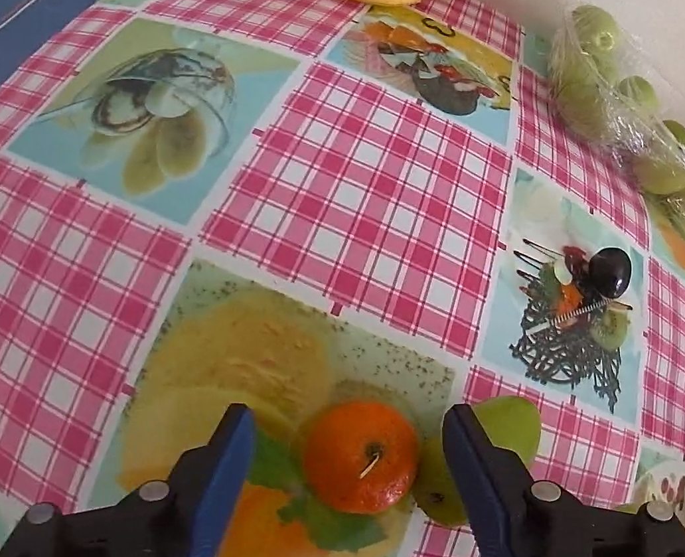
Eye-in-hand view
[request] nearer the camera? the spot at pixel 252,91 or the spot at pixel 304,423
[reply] The spot at pixel 304,423.
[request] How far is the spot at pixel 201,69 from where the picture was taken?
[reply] Approx. 18.8 centimeters.
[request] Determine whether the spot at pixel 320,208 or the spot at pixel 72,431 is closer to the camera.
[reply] The spot at pixel 72,431.
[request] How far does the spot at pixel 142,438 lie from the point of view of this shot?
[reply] Approx. 12.4 centimeters.
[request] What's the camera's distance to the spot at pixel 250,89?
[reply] Approx. 18.9 centimeters.
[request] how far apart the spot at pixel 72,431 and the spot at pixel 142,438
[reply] Approx. 2.9 centimeters.
